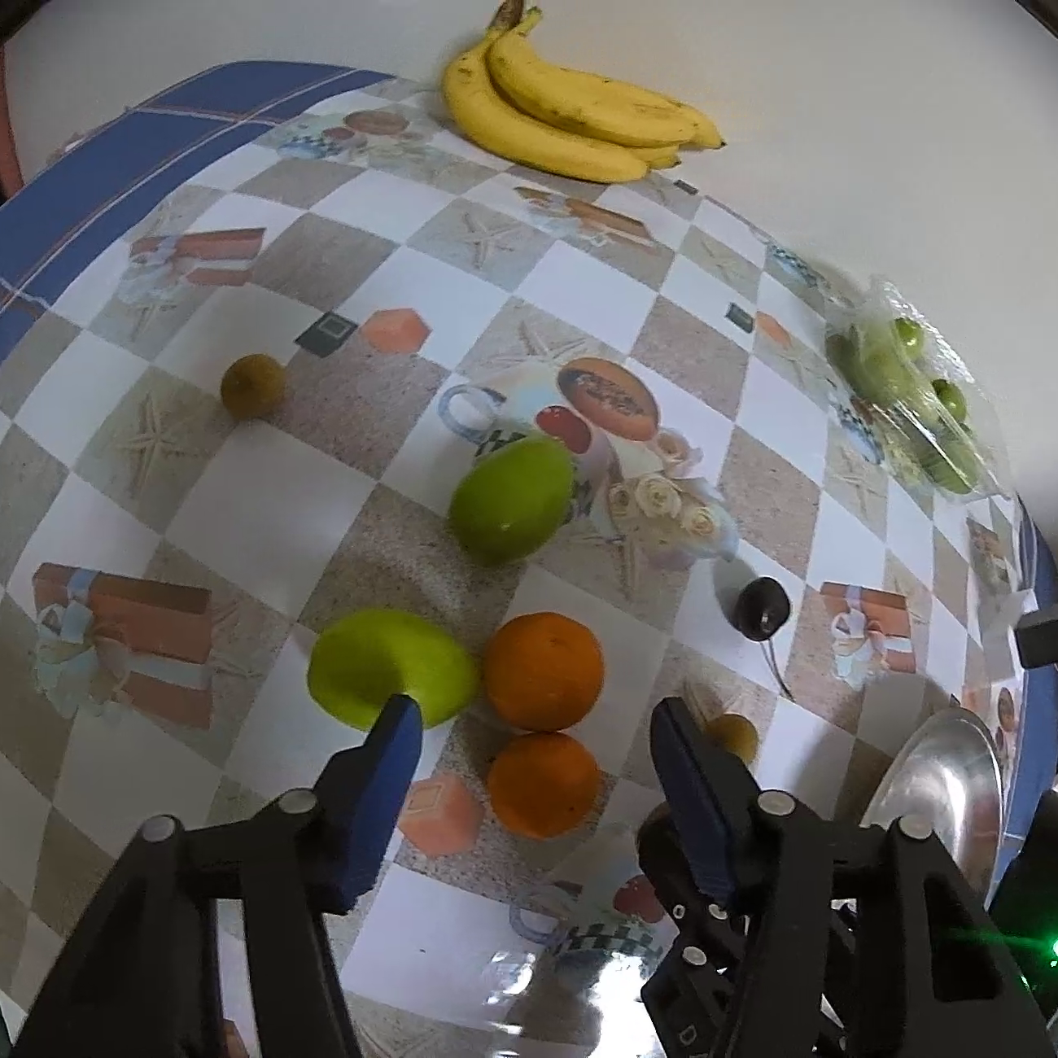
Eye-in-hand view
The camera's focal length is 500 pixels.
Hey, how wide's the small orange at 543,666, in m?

Just about 0.039 m.

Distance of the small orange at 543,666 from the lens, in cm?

Somewhere near 15.3 cm.

